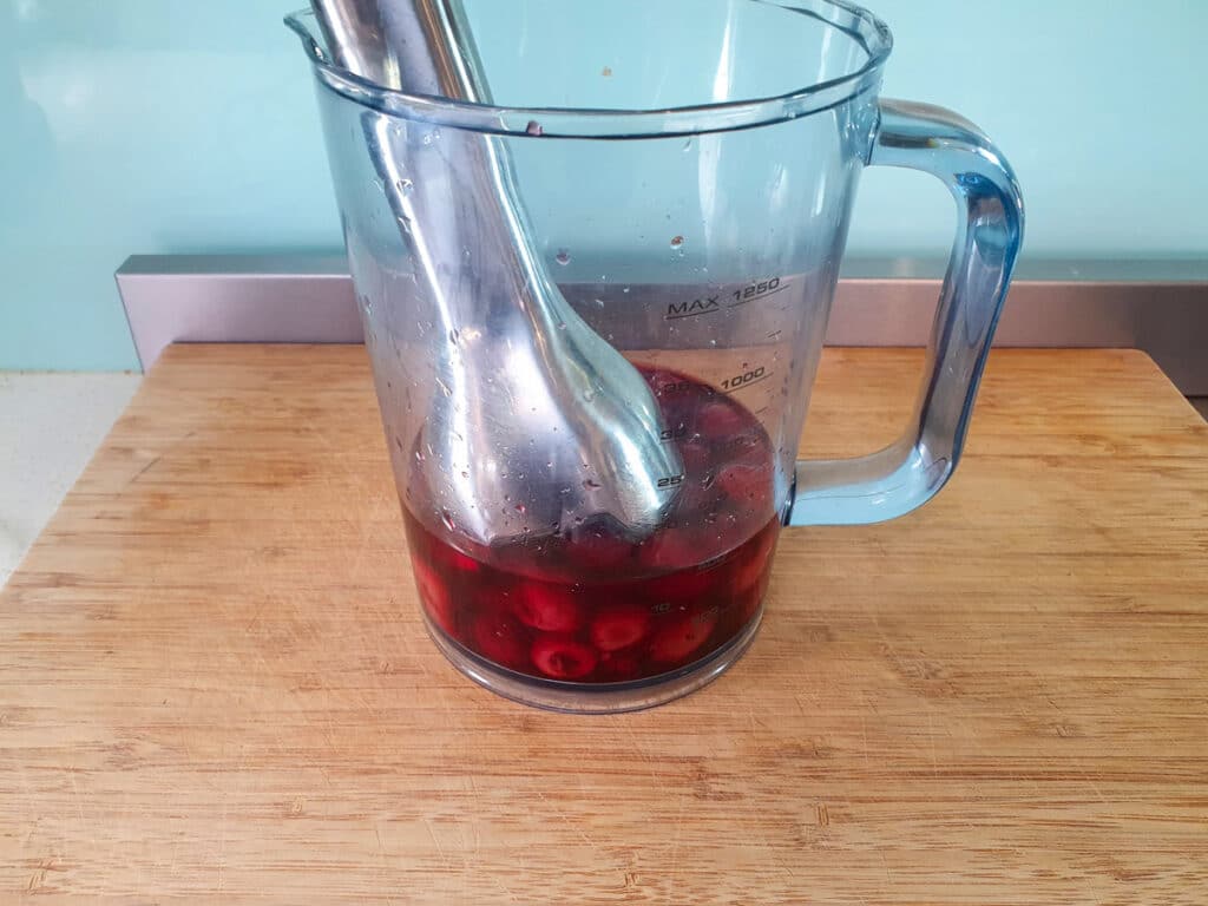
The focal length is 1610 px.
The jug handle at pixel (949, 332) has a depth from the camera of 42 centimeters.
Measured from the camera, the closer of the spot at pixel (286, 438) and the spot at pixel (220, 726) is the spot at pixel (220, 726).
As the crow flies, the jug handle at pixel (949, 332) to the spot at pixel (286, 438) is 24 centimeters.
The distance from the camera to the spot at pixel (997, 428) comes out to 56 centimeters.
